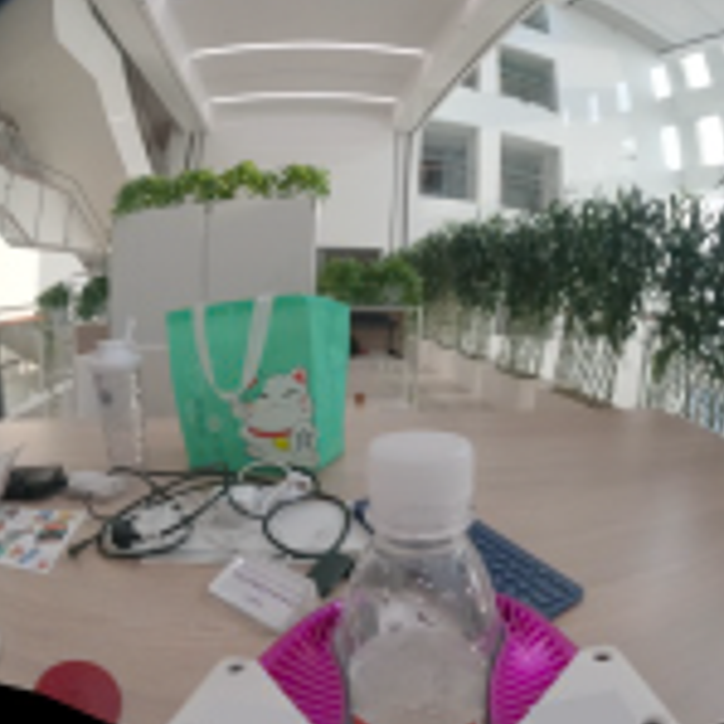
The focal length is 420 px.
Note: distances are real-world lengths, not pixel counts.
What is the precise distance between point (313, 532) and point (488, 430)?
53.0 centimetres

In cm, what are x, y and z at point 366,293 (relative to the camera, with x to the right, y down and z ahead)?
(2.4, -46.2, 285.0)

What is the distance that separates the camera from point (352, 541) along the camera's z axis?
42.9 centimetres

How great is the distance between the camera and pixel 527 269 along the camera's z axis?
313.8 centimetres

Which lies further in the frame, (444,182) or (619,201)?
(444,182)

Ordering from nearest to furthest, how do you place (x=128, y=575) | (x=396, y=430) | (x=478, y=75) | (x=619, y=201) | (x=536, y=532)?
(x=128, y=575) < (x=536, y=532) < (x=396, y=430) < (x=619, y=201) < (x=478, y=75)

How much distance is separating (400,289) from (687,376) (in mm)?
1916

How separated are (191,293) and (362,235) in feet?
15.253

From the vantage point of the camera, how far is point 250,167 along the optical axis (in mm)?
2668

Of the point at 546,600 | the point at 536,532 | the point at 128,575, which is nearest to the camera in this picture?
the point at 546,600

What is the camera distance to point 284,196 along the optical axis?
2.742 meters

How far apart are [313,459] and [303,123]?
23.860 ft

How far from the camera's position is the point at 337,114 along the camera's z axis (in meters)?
6.453

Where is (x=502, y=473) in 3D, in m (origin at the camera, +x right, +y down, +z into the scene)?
(0.218, 0.171, 0.619)

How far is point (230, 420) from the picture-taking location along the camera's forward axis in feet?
1.917

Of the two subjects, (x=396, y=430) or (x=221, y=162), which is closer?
(x=396, y=430)

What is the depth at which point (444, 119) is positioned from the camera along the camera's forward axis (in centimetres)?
610.0

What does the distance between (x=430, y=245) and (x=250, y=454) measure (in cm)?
454.0

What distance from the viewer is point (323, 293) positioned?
9.303 feet

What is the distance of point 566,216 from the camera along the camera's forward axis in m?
2.691

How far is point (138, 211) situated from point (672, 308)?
3463 millimetres

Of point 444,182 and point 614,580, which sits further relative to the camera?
point 444,182

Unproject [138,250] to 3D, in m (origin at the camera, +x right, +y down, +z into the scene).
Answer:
(-1.549, -0.818, 2.553)
